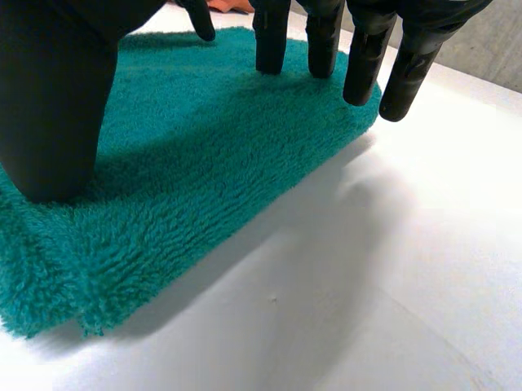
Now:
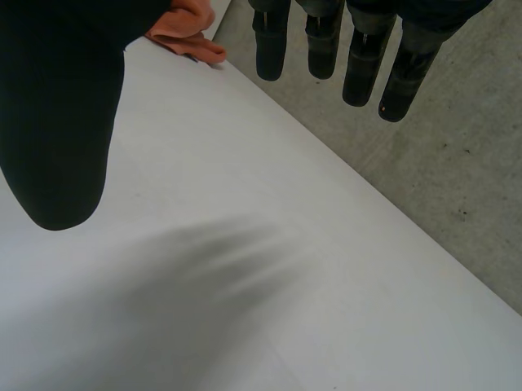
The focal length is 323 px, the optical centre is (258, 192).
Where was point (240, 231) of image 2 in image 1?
[378, 199]
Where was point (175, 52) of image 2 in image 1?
[221, 11]
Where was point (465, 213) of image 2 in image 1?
out of view
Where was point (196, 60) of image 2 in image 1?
[246, 13]
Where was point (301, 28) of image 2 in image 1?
out of view
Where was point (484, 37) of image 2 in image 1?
out of view
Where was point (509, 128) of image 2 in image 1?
out of view
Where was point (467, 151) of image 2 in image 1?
out of view
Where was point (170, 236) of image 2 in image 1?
[277, 234]
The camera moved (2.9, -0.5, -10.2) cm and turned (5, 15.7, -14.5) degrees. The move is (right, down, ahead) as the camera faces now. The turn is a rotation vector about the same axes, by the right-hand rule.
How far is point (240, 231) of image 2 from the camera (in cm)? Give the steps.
Same point in image 1: (378, 199)
Lens distortion: small
Without the rotation = (378, 199) rotated by (-5, -15.7, 14.5) degrees = (277, 244)
Parallax in x = 277 - 240 = 37 px
Pixels from centre = 277 - 258 = 19 px
Depth = (focal length * move right - pixels from centre * move ahead) / parallax = (323 * 2.9 - 19 * (-10.2)) / 37 = (936.7 - (-193.8)) / 37 = 1130.5 / 37 = 30.6 cm
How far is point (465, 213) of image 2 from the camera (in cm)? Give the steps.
Same point in image 1: out of view, so can't triangulate
Depth ≈ 61.1 cm
